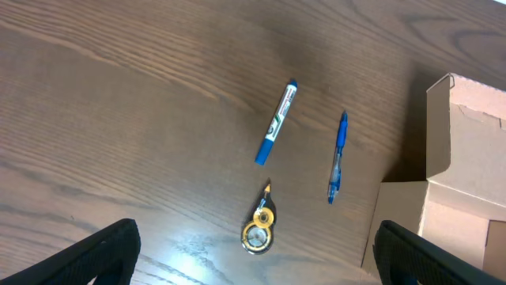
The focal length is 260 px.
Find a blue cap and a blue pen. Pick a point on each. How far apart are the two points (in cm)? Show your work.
Blue cap: pixel (264, 150), depth ≈ 38.2 cm
Blue pen: pixel (334, 183), depth ≈ 39.0 cm
Offset in the image plane ≈ 11.8 cm
Depth offset = 39.0 - 38.2 = 0.8 cm
Straight-line distance = sqrt(offset in the image plane^2 + depth offset^2) = sqrt(11.8^2 + 0.8^2) = 11.8 cm
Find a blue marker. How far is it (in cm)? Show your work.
Pixel: (290, 90)
Edge pixels: (259, 163), (294, 81)
Size in the image = sqrt((294 - 259)^2 + (163 - 81)^2) = 89 px
Actual size ≈ 14.0 cm
Distance = focal length * actual size / size in the image = 260 * 14.0 / 89 = 40.9 cm
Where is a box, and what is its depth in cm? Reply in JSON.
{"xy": [445, 207], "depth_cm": 40.0}
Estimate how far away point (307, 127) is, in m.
0.403
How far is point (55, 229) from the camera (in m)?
0.351
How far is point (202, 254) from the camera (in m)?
0.362
